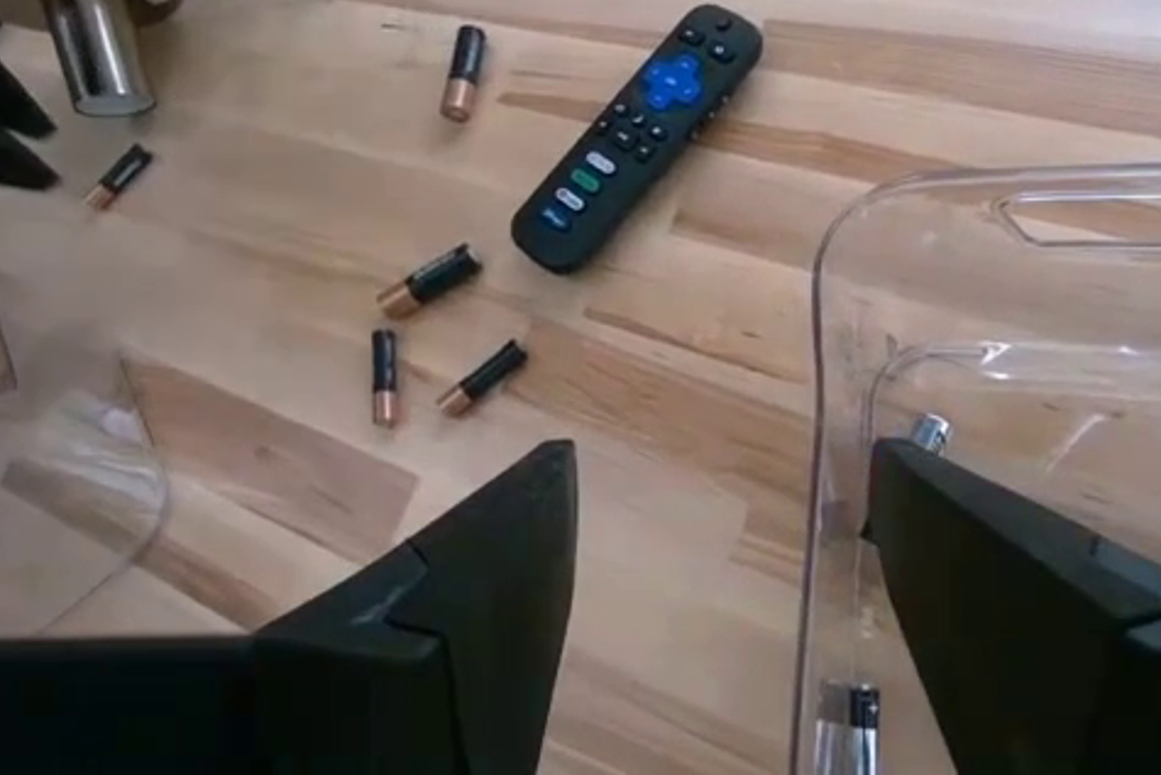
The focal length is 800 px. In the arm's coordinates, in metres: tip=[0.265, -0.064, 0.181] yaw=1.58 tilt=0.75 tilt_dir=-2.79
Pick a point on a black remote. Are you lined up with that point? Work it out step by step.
Black remote: pixel (675, 94)
Going straight down, the gripper lands at: (853, 562)
Error right in the image ≈ -0.058 m
Error up in the image ≈ 0.195 m
Image right, in the arm's axes = (cos(yaw), sin(yaw)) = (cos(1.58), sin(1.58)) = (-0.009, 1.000)
Image up, in the arm's axes = (-sin(yaw), cos(yaw)) = (-1.000, -0.009)
Move = error right × image right + error up × image up = -0.058 × (-0.009, 1.000) + 0.195 × (-1.000, -0.009) = (-0.194, -0.060) m
New position = tip + move = (0.265, -0.064) + (-0.194, -0.060) = (0.071, -0.124) m
Length of the move = √((-0.194)² + (-0.060)²) = 0.203 m
Lined up (within 0.02 m)? 0.203 ≥ 0.02, so no
